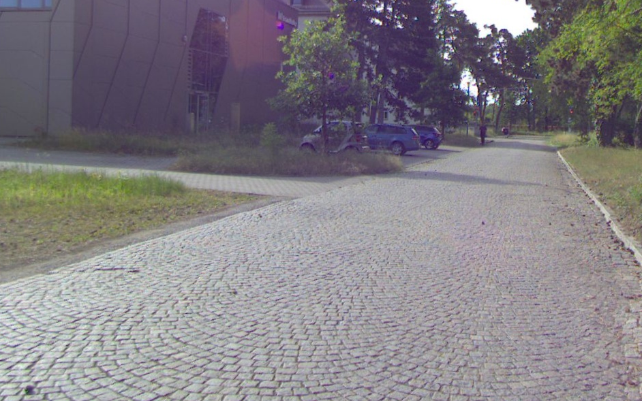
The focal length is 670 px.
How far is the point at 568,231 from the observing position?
9.20 m

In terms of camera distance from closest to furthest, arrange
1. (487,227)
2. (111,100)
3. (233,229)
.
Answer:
1. (233,229)
2. (487,227)
3. (111,100)

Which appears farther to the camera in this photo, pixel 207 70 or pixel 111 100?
pixel 207 70

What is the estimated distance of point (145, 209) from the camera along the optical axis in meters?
10.9

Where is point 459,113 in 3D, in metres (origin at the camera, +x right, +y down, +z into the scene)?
(11.34, -6.78, 53.63)

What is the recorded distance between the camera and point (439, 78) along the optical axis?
52.5 m

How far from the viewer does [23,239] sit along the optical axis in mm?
8123

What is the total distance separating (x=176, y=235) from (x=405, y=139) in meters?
25.6

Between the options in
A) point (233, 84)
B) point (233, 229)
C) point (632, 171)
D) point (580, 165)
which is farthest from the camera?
point (233, 84)

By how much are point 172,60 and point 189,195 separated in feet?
87.6

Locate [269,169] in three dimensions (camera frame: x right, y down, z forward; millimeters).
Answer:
(-1377, -830, 18494)

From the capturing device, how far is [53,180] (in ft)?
43.3

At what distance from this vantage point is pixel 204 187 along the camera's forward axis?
14.1m

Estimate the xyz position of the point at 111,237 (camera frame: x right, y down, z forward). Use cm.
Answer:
(-244, 39, 827)

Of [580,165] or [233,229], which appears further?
[580,165]

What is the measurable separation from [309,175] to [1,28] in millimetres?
20394

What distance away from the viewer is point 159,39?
3640cm

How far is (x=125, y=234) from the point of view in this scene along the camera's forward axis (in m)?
8.38

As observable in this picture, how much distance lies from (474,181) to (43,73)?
21780mm

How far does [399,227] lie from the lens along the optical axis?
935 cm

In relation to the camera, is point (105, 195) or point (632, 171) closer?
point (105, 195)

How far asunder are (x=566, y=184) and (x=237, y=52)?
32162 millimetres

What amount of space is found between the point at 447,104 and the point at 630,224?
4463cm
